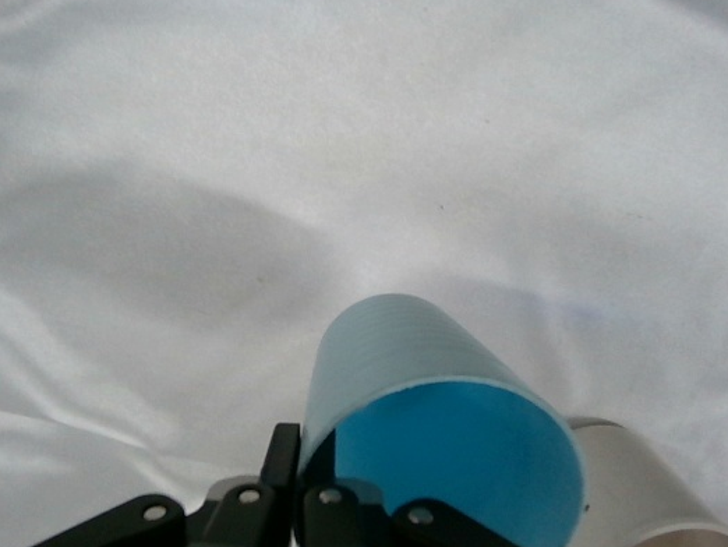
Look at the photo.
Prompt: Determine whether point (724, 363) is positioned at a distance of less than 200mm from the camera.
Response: no

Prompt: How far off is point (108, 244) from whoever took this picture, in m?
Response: 0.265m

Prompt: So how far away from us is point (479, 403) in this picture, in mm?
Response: 207mm

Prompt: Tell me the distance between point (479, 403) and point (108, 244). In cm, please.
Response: 19.3cm

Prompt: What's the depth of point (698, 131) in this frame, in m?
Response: 0.286m

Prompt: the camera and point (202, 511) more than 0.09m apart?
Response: yes

